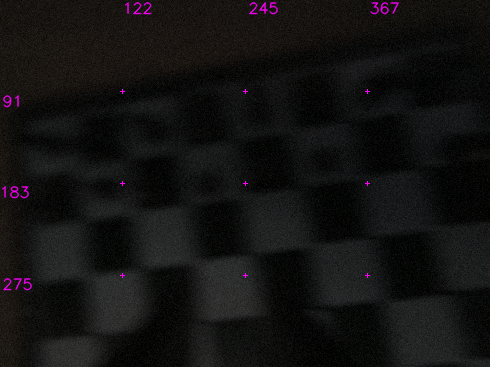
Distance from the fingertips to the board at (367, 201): 11.6 centimeters.
